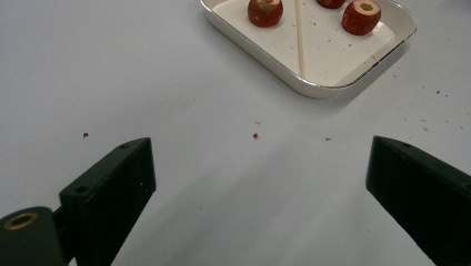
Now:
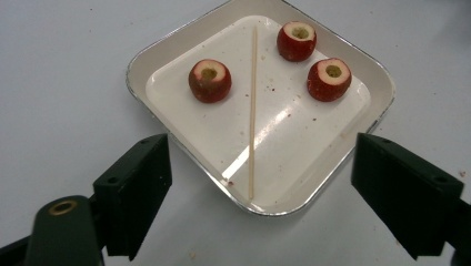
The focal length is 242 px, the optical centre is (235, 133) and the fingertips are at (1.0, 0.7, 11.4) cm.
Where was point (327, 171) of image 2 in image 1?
[362, 73]
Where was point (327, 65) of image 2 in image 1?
[360, 3]
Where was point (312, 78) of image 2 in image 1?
[349, 12]
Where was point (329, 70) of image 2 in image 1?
[362, 6]
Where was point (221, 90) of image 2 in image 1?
[276, 14]
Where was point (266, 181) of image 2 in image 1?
[313, 78]
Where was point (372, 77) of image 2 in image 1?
[396, 21]
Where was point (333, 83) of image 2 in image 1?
[367, 14]
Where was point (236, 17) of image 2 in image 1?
out of view
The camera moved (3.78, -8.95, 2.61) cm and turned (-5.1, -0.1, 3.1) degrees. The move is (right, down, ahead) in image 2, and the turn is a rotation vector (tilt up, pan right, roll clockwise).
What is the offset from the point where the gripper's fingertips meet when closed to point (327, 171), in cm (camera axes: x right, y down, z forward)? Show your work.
Same point in image 1: (362, 73)
Lens distortion: small
With the camera's turn undone = (362, 73) rotated by (5.1, 0.1, -3.1) degrees = (362, 42)
Shift in y = 42 - 171 = -129 px
Pixels from centre = 42 - 133 = -91 px
Depth = (focal length * move down - pixels from centre * move ahead) / shift = (242 * (-8.95) - (-91) * 2.61) / (-129) = (-2165.9 - (-237.51)) / (-129) = -1928.39 / (-129) = 14.9 cm
Right of the camera = (x - centre x) * depth / focal length = (327 - 235) * 14.9 / 242 = 5.7 cm
Down from the camera = (y - centre y) * depth / focal length = (171 - 133) * 14.9 / 242 = 2.3 cm
From the fingertips = (right, down, depth) - fingertips = (5.7, 2.3, 14.9) - (1.0, 0.7, 11.4) = (4.7, 1.6, 3.5) cm
Between the fingers? no
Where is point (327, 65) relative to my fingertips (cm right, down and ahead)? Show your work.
Same point in image 1: (360, 3)
Lens distortion: small
With the camera's turn undone = (360, 3) rotated by (5.1, 0.1, -3.1) degrees = (359, -34)
Shift in y = -34 - 65 = -99 px
Pixels from centre = -34 - 133 = -167 px
Depth = (focal length * move down - pixels from centre * move ahead) / shift = (242 * (-8.95) - (-167) * 2.61) / (-99) = (-2165.9 - (-435.87)) / (-99) = -1730.03 / (-99) = 17.5 cm
Right of the camera = (x - centre x) * depth / focal length = (327 - 235) * 17.5 / 242 = 6.7 cm
Down from the camera = (y - centre y) * depth / focal length = (65 - 133) * 17.5 / 242 = -4.9 cm
From the fingertips = (right, down, depth) - fingertips = (6.7, -4.9, 17.5) - (1.0, 0.7, 11.4) = (5.7, -5.6, 6.1) cm
Between the fingers? no
